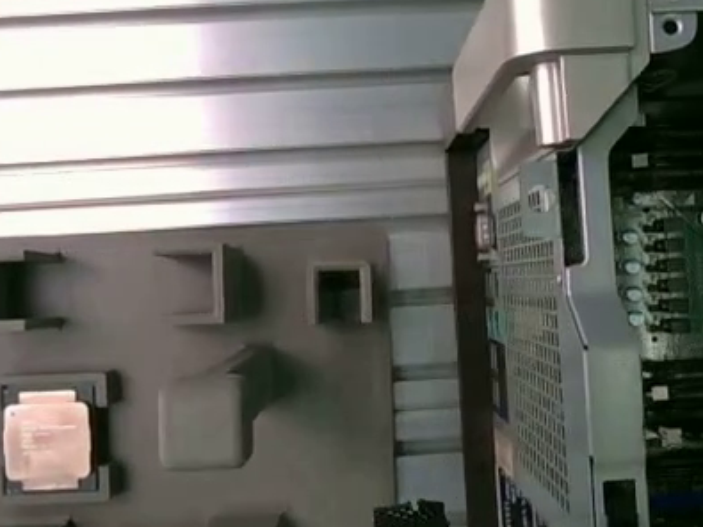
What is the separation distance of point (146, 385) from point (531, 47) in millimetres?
260

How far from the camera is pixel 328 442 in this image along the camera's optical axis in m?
0.37

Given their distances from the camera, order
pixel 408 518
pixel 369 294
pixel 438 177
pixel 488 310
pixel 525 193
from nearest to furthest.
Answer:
1. pixel 408 518
2. pixel 525 193
3. pixel 369 294
4. pixel 488 310
5. pixel 438 177

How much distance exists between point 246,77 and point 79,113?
92 millimetres

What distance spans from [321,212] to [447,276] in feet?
0.25

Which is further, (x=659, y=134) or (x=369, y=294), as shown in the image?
(x=659, y=134)

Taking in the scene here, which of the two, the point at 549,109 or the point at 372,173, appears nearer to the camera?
the point at 549,109

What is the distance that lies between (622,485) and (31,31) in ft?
1.19

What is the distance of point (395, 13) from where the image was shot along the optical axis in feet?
1.25

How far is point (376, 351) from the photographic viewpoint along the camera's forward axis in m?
0.37

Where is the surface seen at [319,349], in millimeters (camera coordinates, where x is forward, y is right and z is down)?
(371, -16, 45)

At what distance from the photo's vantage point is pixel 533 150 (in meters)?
0.26

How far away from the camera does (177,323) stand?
37.1cm

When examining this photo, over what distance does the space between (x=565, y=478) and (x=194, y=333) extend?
0.683ft

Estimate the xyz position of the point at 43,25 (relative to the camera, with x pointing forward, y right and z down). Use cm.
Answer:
(38.3, -16.6, -12.8)

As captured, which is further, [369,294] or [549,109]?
[369,294]

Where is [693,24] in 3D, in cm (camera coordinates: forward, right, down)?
(21.2, 10.5, -7.3)

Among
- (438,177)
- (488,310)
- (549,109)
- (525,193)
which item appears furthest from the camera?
(438,177)

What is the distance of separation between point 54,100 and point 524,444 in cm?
29.7

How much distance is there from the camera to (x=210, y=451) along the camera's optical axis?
0.23 m

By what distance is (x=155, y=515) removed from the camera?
0.37 m

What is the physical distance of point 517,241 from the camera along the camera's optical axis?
0.29 meters

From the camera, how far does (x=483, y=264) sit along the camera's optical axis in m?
0.35
